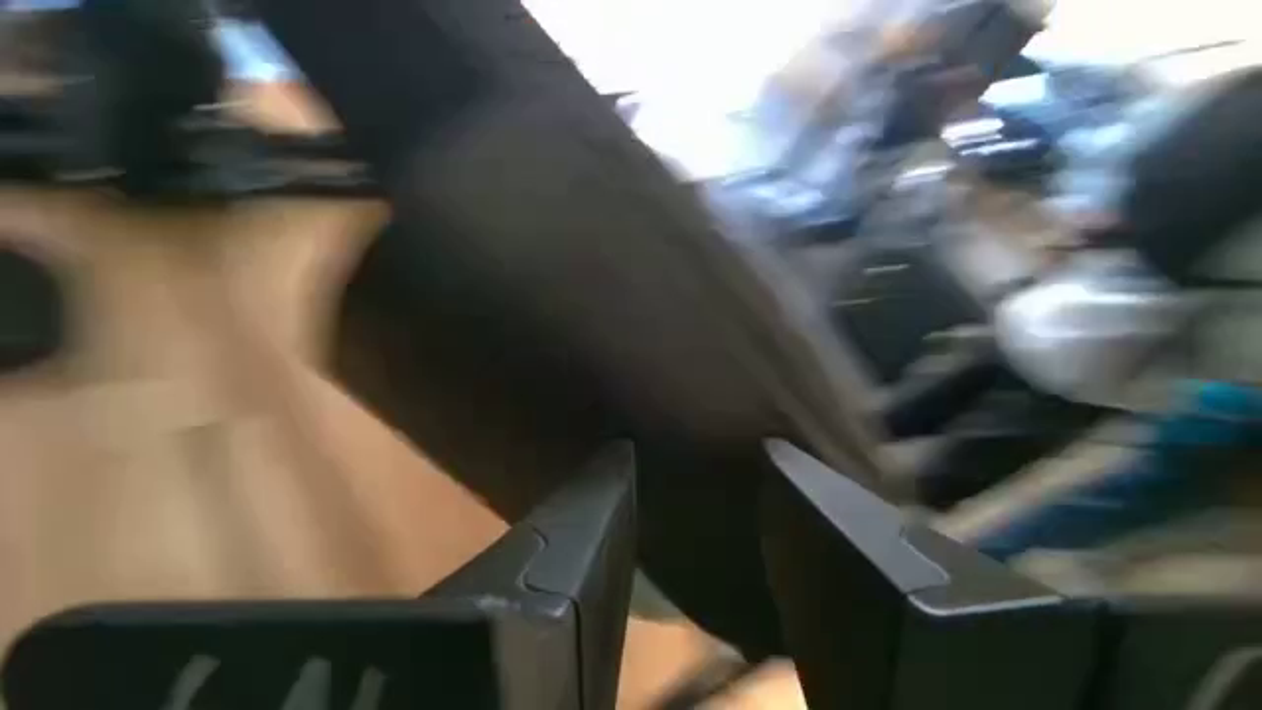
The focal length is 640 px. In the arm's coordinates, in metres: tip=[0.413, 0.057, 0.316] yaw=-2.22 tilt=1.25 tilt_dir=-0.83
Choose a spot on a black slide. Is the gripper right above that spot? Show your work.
Black slide: at (590, 338)
Spot straight below the gripper: below the image
Error right in the image ≈ -0.022 m
Error up in the image ≈ 0.022 m
Image right, in the arm's axes = (cos(yaw), sin(yaw)) = (cos(-2.22), sin(-2.22)) = (-0.605, -0.797)
Image up, in the arm's axes = (-sin(yaw), cos(yaw)) = (0.797, -0.605)
Move = error right × image right + error up × image up = -0.022 × (-0.605, -0.797) + 0.022 × (0.797, -0.605) = (0.031, 0.004) m
Target = tip + move = (0.413, 0.057) + (0.031, 0.004) = (0.444, 0.061) m
Distance to move = √(0.031² + 0.004²) = 0.031 m
Lined up (within 0.02 m)? 0.031 ≥ 0.02, so no
